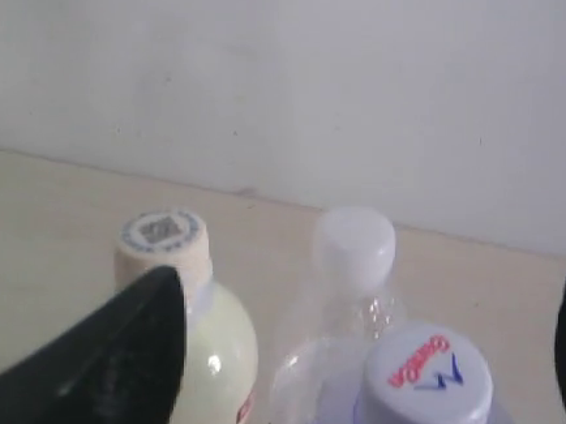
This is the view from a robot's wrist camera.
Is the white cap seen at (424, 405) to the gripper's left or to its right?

Right

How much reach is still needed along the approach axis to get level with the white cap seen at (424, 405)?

18 mm

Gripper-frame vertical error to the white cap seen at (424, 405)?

Down: 39 mm

